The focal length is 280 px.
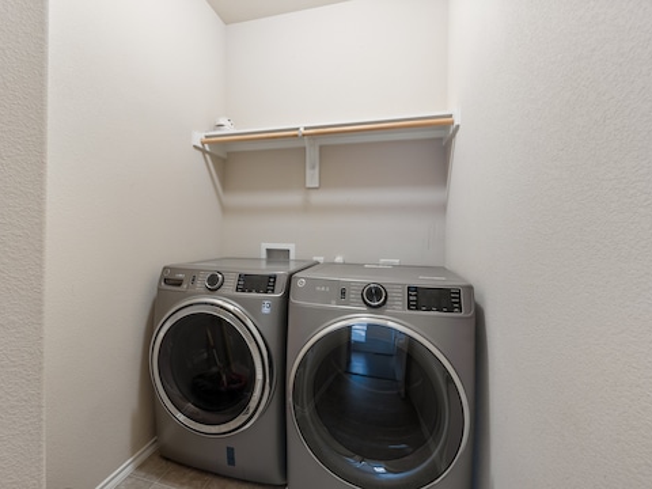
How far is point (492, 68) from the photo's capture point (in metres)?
0.91

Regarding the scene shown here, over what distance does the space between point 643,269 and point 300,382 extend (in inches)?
37.6

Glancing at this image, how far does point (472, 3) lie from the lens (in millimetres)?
1114

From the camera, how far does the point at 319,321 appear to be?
1041 millimetres

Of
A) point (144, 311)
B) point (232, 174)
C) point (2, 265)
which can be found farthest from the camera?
point (232, 174)

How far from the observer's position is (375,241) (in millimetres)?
1751

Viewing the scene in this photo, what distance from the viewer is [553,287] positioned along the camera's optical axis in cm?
58

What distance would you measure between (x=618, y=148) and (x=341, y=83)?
5.39ft

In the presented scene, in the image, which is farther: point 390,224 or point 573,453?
point 390,224

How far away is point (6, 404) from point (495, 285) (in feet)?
3.76

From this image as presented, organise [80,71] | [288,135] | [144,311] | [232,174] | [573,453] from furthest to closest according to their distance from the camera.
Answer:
[232,174] > [288,135] > [144,311] > [80,71] > [573,453]

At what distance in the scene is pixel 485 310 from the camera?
38.8 inches

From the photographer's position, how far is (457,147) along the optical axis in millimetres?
1372

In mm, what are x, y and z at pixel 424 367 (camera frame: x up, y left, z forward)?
(-431, -333, 1007)

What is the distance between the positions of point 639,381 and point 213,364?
1.24 metres

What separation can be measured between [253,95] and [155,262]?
1307 millimetres

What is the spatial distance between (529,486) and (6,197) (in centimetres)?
117

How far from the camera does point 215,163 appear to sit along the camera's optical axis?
5.86ft

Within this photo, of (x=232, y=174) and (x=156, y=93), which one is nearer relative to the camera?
(x=156, y=93)

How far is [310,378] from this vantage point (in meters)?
1.05

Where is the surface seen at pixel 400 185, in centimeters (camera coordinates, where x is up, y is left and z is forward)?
(36, -43, 173)

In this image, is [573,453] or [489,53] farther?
[489,53]

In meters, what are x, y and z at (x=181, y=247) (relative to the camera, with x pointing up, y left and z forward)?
(-0.02, 0.81, 1.46)
